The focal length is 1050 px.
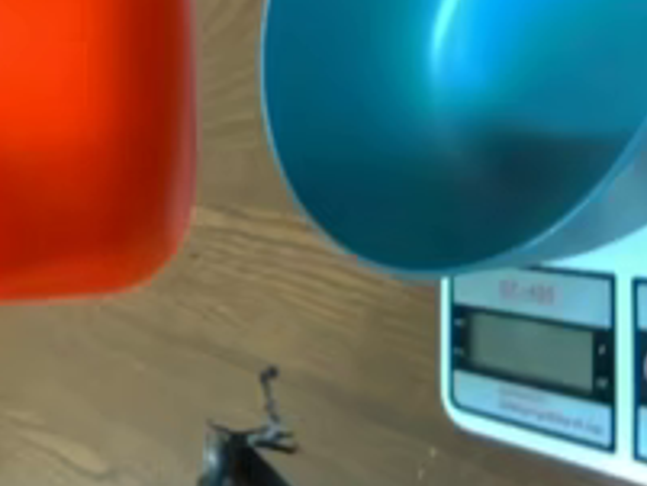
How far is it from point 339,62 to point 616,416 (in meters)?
0.146

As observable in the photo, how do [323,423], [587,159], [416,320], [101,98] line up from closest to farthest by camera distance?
[101,98] → [587,159] → [416,320] → [323,423]

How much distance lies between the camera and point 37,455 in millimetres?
700

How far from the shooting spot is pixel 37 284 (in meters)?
0.117

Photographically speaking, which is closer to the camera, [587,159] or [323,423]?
[587,159]

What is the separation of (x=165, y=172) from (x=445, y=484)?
34.6 centimetres

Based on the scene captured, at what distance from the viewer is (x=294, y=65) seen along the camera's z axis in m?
0.385

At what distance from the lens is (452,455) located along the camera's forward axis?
0.439m

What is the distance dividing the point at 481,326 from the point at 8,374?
1.468 feet

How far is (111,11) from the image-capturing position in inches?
4.04

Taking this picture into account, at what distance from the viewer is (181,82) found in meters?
0.111

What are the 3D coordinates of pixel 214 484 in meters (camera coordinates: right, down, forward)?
(-0.010, 0.020, 0.092)

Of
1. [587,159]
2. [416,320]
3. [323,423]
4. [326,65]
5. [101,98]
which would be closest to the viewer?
[101,98]

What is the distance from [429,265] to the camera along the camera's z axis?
0.318m

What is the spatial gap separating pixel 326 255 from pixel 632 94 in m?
0.187

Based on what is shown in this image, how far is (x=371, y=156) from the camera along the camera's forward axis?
0.385 metres

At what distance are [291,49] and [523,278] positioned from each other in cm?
11.2

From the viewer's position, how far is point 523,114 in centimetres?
38.2

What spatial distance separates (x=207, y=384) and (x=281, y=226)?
97 mm

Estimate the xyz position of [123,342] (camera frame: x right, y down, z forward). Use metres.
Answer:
(-0.119, 0.061, 0.632)

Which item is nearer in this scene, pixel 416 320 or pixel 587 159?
pixel 587 159

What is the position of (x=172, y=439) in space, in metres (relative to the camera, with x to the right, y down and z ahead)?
(-0.083, 0.106, 0.582)
